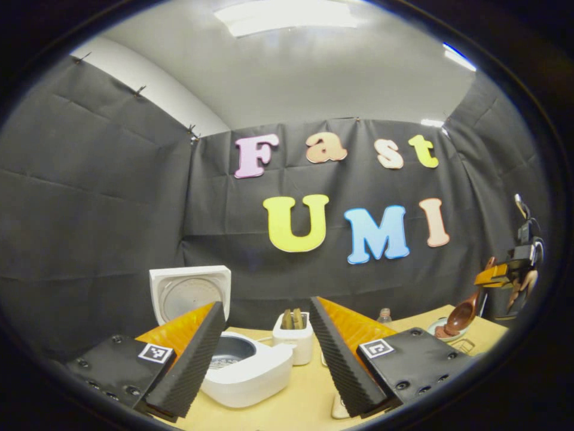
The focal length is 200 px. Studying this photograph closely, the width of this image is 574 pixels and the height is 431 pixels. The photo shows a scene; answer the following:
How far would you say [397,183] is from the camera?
936mm

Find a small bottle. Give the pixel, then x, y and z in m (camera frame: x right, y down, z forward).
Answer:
(384,315), at (0.306, 0.334, 0.444)

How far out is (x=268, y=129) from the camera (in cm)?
125.7

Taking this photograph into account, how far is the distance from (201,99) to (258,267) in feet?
10.469

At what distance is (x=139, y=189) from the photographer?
77.6cm

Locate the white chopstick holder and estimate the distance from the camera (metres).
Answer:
[296, 344], 0.461 metres

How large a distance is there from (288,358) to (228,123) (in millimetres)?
3828

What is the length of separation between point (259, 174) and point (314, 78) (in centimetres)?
209.3

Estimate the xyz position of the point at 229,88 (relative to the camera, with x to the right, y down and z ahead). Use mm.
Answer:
(-796, -2245, 2232)

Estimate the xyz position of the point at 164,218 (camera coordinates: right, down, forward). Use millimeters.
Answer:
(-709, 21, 941)

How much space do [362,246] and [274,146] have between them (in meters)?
0.874

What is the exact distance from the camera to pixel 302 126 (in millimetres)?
1206

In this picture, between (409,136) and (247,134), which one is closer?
(409,136)

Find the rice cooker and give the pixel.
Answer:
(248, 374)

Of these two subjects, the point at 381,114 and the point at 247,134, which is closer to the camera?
the point at 247,134

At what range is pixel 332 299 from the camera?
861mm

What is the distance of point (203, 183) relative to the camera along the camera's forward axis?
46.32 inches

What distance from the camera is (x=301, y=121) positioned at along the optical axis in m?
1.232

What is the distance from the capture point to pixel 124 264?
2.027ft
